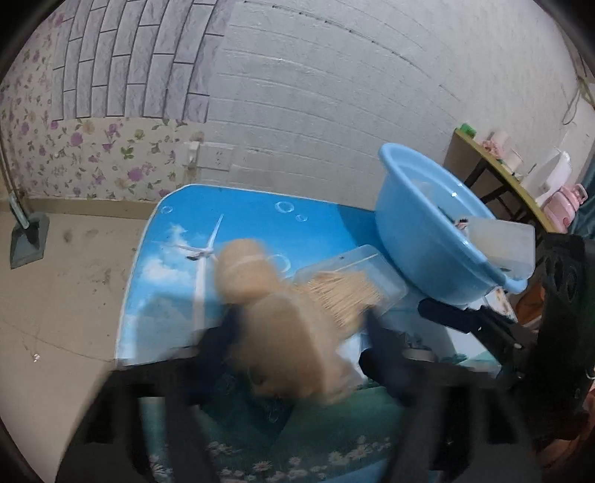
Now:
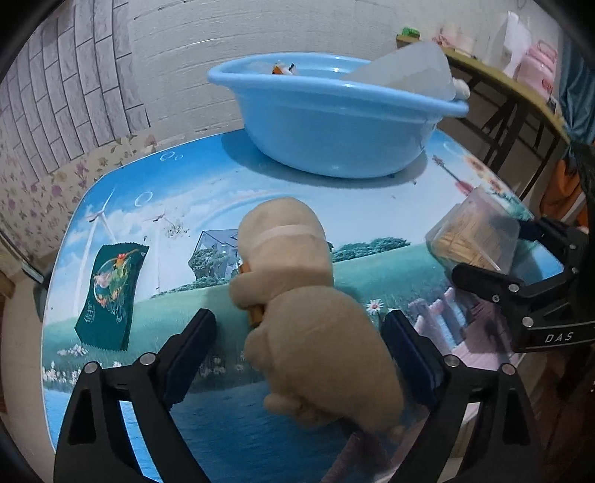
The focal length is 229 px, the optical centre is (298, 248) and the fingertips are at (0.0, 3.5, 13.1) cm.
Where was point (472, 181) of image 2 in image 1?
[494, 306]
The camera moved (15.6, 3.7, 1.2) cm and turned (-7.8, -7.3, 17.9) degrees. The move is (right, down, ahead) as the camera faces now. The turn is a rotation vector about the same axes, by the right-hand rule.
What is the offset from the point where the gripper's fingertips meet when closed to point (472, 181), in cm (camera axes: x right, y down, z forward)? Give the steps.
Match in image 1: (494, 306)
Lens distortion: too large to triangulate
Depth ≈ 22.2 cm
Right of the camera ≈ 22.3 cm
Down from the camera ≈ -8.6 cm
Offset = (right, down, depth) − fingertips = (22.3, -8.6, 22.2) − (0.0, 3.5, 13.1) = (22.3, -12.1, 9.1) cm
Between the fingers? no
